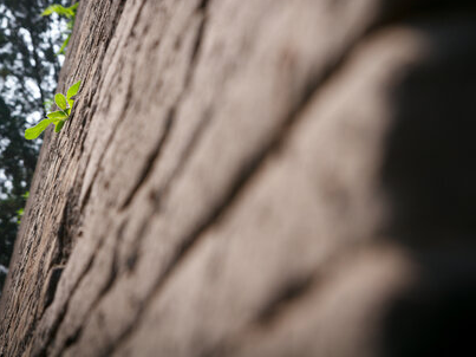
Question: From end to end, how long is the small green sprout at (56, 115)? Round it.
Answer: Around 3 in.

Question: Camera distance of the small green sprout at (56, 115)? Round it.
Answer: Around 18 in.

